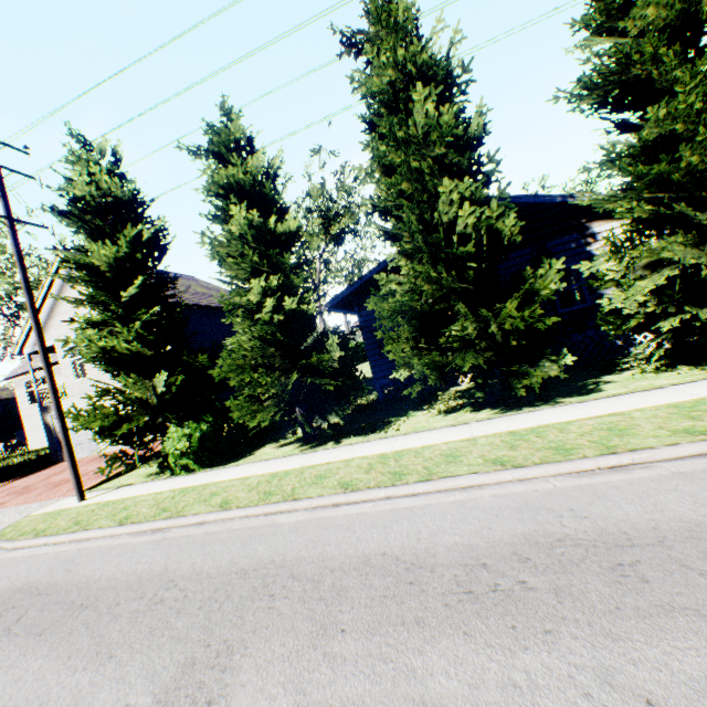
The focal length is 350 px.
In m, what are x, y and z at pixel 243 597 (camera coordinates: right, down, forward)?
(-1.27, 2.81, 4.08)

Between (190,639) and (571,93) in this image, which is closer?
(190,639)

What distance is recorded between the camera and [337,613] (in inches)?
135

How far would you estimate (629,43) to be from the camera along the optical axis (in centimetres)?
810

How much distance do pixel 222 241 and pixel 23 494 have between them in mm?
14731

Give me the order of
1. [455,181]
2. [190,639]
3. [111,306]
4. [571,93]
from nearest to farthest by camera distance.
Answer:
1. [190,639]
2. [455,181]
3. [571,93]
4. [111,306]

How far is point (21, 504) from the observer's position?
44.3 ft

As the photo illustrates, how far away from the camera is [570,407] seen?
767 centimetres

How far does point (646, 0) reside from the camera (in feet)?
24.6

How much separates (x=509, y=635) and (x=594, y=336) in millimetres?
12217

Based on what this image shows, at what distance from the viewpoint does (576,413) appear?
23.4ft

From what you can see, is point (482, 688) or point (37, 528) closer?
point (482, 688)

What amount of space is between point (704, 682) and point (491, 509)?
8.27 ft

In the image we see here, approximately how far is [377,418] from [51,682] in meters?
9.55

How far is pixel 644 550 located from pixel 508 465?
2303 mm

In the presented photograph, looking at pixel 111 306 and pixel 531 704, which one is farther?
pixel 111 306

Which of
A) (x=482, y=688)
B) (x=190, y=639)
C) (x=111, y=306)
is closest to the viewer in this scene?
(x=482, y=688)

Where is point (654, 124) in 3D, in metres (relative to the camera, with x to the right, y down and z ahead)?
(6.61, -5.03, 7.76)

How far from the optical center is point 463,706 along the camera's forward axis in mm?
2295

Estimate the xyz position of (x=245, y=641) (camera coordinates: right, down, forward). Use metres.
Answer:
(-1.03, 2.74, 3.37)

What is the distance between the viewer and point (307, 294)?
11.0 m

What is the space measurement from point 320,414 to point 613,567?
27.2 feet

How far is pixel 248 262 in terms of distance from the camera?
1005 cm
